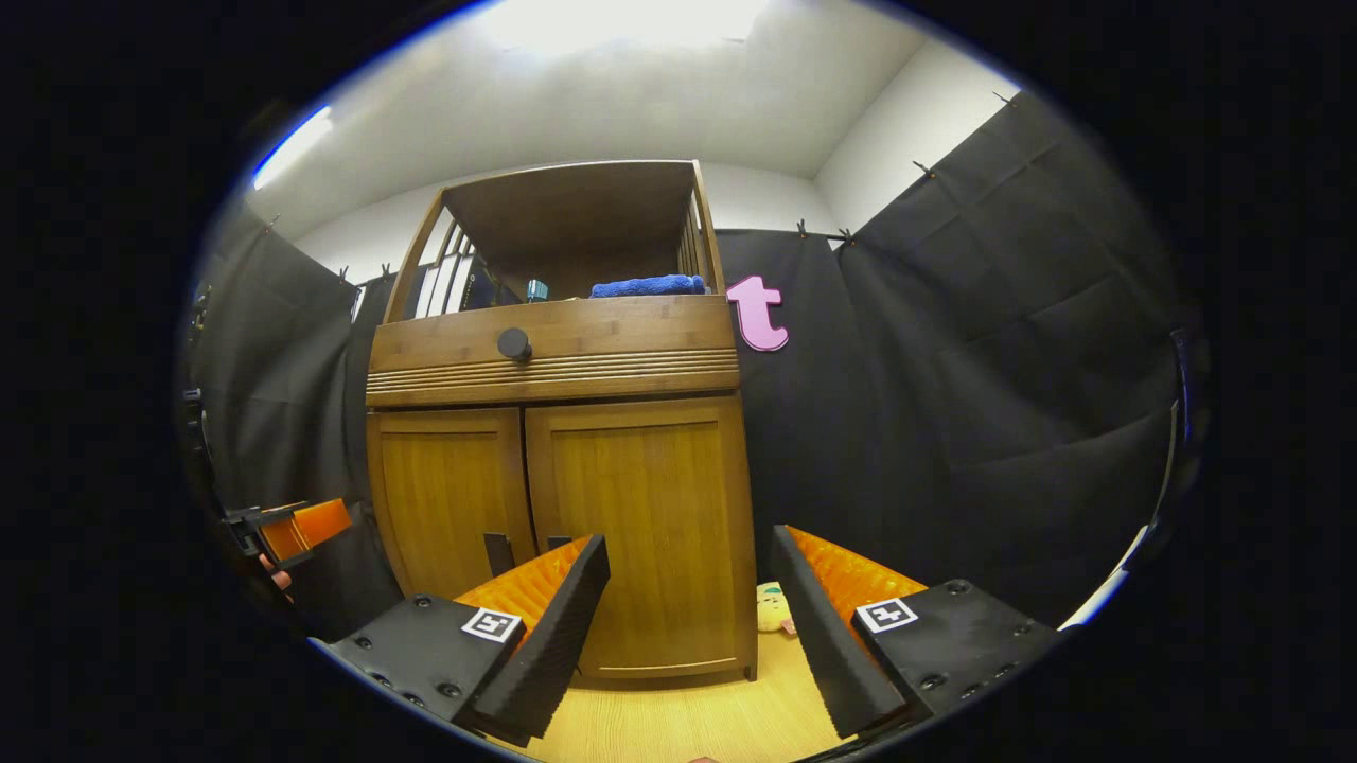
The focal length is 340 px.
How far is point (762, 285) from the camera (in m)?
1.002
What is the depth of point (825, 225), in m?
1.718
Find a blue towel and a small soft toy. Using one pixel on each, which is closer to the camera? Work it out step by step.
Blue towel: at (647, 287), depth ~ 45.9 cm
Small soft toy: at (771, 609), depth ~ 59.1 cm
Depths: 45.9 < 59.1
Closer to the camera: blue towel
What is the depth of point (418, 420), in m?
0.351
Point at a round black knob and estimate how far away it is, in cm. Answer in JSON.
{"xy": [515, 343], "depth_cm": 35.5}
